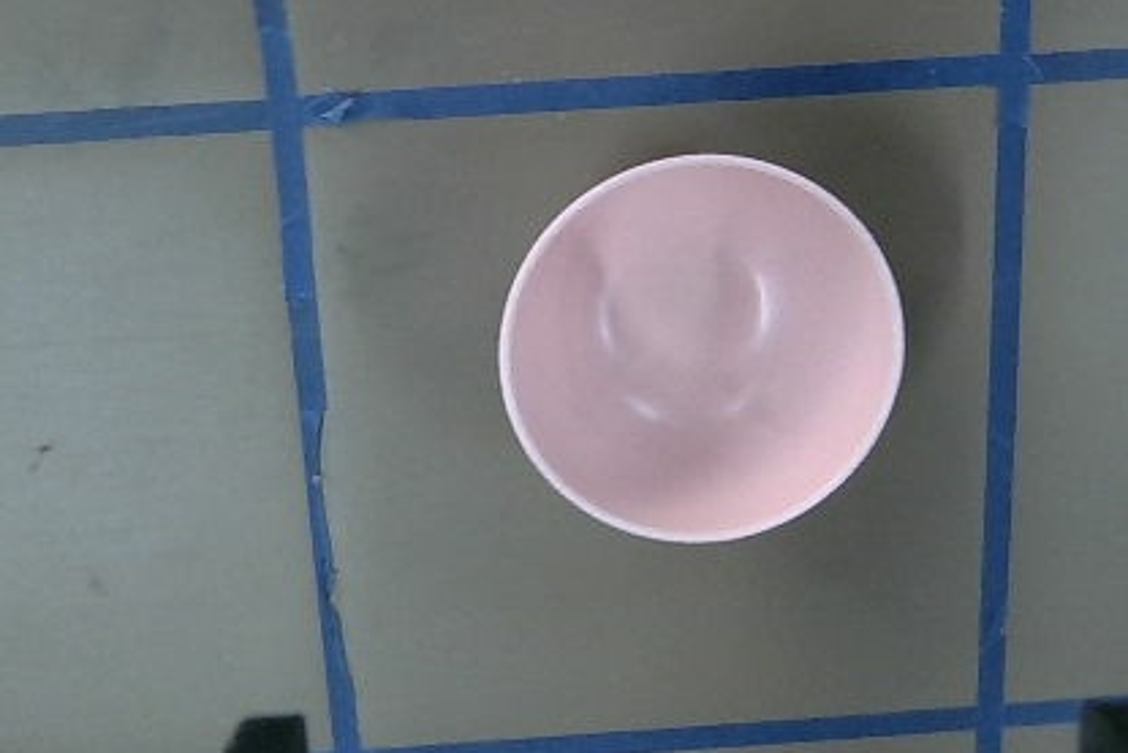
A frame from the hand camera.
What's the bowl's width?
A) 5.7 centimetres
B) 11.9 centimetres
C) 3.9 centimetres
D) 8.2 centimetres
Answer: B
